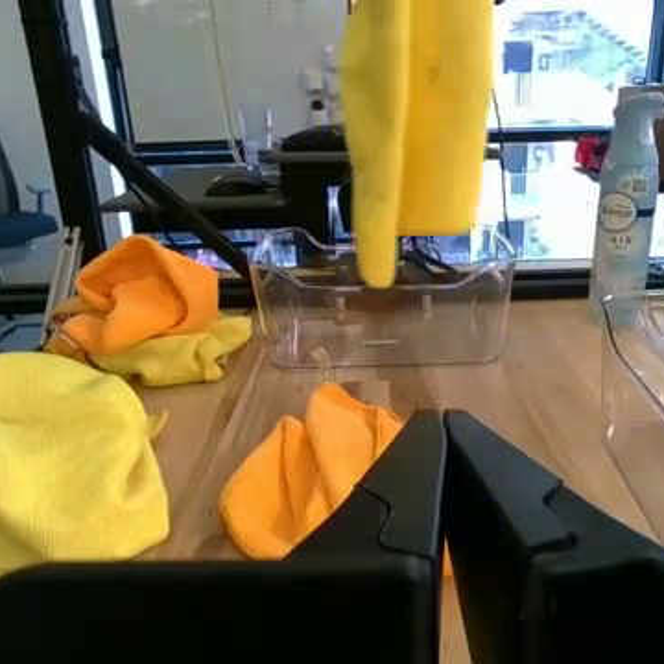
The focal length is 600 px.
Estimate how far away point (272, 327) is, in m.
0.587
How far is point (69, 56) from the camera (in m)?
0.662
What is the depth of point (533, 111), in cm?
311.1
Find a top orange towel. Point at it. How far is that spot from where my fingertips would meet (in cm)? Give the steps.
Where the fingertips would meet: at (447, 436), depth ≈ 10.9 cm
Top orange towel: at (148, 292), depth ≈ 58.7 cm
Forward = object depth - fingertip depth = 58.7 - 10.9 = 47.8 cm
Right of the fingertips ≈ -24.7 cm
Down from the fingertips ≈ -6.0 cm
Distance = sqrt(forward^2 + right^2 + down^2) = sqrt(47.8^2 + (-24.7)^2 + (-6.0)^2) = 54.1 cm
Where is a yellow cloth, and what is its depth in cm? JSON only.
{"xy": [0, 443], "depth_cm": 33.7}
